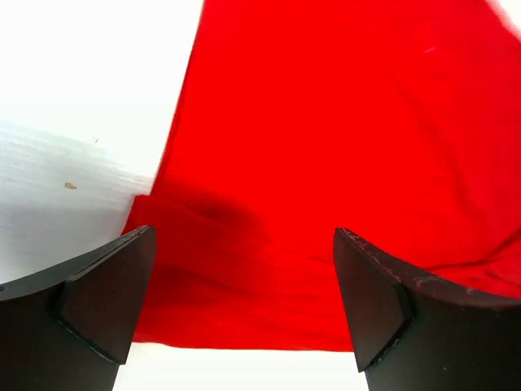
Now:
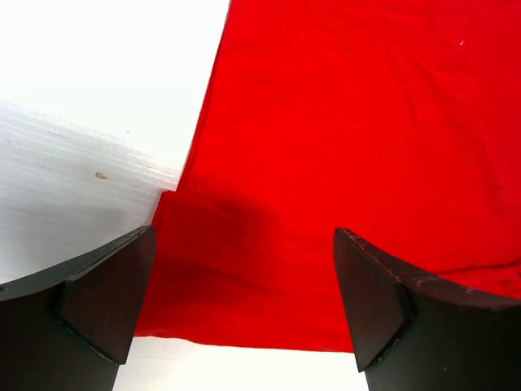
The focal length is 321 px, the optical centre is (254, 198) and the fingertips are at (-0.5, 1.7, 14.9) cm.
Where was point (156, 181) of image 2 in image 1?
[128, 189]
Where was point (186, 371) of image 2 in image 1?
[164, 374]
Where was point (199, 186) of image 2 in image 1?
[173, 190]
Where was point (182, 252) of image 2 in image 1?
[159, 257]
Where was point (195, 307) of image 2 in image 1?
[174, 311]
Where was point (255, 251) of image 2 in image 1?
[238, 255]
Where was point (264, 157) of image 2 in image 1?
[240, 160]
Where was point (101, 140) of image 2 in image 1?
[69, 150]
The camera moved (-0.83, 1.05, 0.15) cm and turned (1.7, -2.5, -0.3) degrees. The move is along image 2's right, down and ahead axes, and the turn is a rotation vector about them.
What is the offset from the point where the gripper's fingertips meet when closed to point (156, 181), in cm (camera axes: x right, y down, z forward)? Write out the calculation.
In image 1: (128, 189)
Lens distortion: small
With the camera's turn undone = (128, 189) rotated by (-1.7, 2.5, 0.3) degrees = (144, 198)
Disparity in y = 198 - 181 = 17 px
Pixels from centre = 198 - 198 = 0 px
Depth = (focal length · move down - pixels from centre · move ahead) / disparity = (321 · 1.05 - 0 · 0.15) / 17 = (337.05 - 0) / 17 = 337.05 / 17 = 19.8 cm
Right of the camera = (x - centre x) · depth / focal length = (156 - 254) · 19.8 / 321 = -6.0 cm
Down from the camera = (y - centre y) · depth / focal length = (181 - 198) · 19.8 / 321 = -1.0 cm
Offset = (right, down, depth) - fingertips = (-6.0, -1.0, 19.8) - (-0.5, 1.7, 14.9) = (-5.5, -2.7, 4.9) cm
Is that point where the fingertips would close? no
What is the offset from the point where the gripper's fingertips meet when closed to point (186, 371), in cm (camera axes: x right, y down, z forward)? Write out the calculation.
In image 1: (164, 374)
Lens distortion: small
With the camera's turn undone = (164, 374) rotated by (-1.7, 2.5, 0.3) degrees = (177, 384)
Disparity in y = 384 - 371 = 13 px
Pixels from centre = 384 - 198 = 186 px
Depth = (focal length · move down - pixels from centre · move ahead) / disparity = (321 · 1.05 - 186 · 0.15) / 13 = (337.05 - 27.9) / 13 = 309.15 / 13 = 23.8 cm
Right of the camera ≈ -5.1 cm
Down from the camera ≈ 13.0 cm
Offset = (right, down, depth) - fingertips = (-5.1, 13.0, 23.8) - (-0.5, 1.7, 14.9) = (-4.6, 11.3, 8.9) cm
Is that point where the fingertips would close? no
